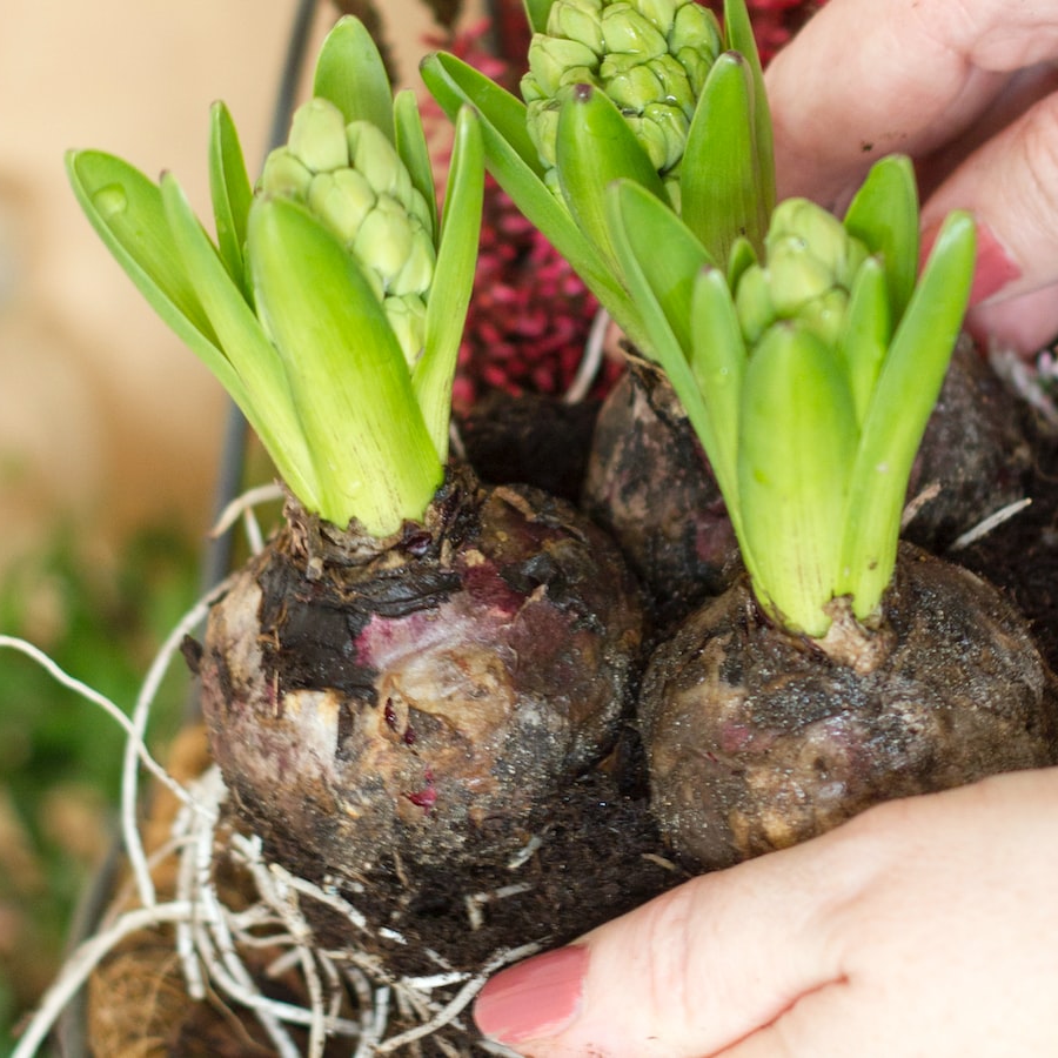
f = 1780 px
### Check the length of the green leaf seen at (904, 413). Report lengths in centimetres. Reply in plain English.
End to end, the green leaf seen at (904, 413) spans about 5.2 centimetres.

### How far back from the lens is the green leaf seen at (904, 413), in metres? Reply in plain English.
The green leaf seen at (904, 413) sits 0.224 metres from the camera.

